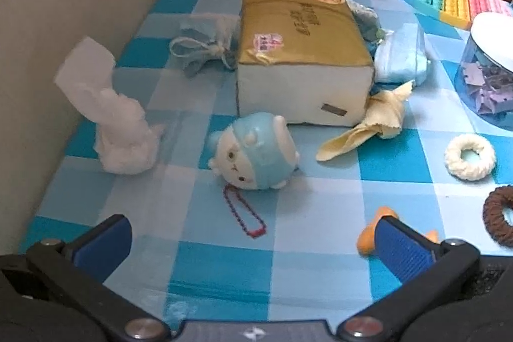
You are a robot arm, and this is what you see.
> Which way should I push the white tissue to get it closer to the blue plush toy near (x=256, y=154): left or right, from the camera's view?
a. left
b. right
b. right
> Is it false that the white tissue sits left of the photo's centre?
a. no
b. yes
a. no
